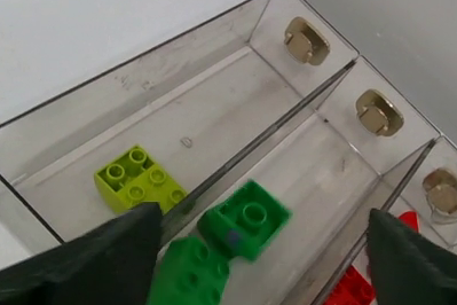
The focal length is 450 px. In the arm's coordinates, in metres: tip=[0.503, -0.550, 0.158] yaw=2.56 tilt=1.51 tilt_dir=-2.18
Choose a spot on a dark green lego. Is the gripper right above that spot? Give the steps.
Dark green lego: at (191, 275)
Spot straight below the gripper: (185, 303)
Gap right in the image ≈ 0.001 m
Gap up in the image ≈ 0.014 m
Image right, in the arm's axes = (cos(yaw), sin(yaw)) = (cos(2.56), sin(2.56)) = (-0.836, 0.549)
Image up, in the arm's axes = (-sin(yaw), cos(yaw)) = (-0.549, -0.836)
Move = gap right × image right + gap up × image up = 0.001 × (-0.836, 0.549) + 0.014 × (-0.549, -0.836) = (-0.009, -0.011) m
New position = tip + move = (0.503, -0.550) + (-0.009, -0.011) = (0.494, -0.561) m
Distance to move = √((-0.009)² + (-0.011)²) = 0.014 m
Lined up (within 0.02 m)? 0.014 < 0.02, so yes
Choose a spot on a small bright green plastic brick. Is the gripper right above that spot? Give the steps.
Small bright green plastic brick: at (133, 180)
Spot straight below the gripper: (185, 303)
Gap right in the image ≈ -0.037 m
Gap up in the image ≈ 0.063 m
Image right, in the arm's axes = (cos(yaw), sin(yaw)) = (cos(2.56), sin(2.56)) = (-0.836, 0.549)
Image up, in the arm's axes = (-sin(yaw), cos(yaw)) = (-0.549, -0.836)
Move = gap right × image right + gap up × image up = -0.037 × (-0.836, 0.549) + 0.063 × (-0.549, -0.836) = (-0.004, -0.073) m
New position = tip + move = (0.503, -0.550) + (-0.004, -0.073) = (0.499, -0.623) m
Distance to move = √((-0.004)² + (-0.073)²) = 0.073 m
Lined up (within 0.02 m)? 0.073 ≥ 0.02, so no
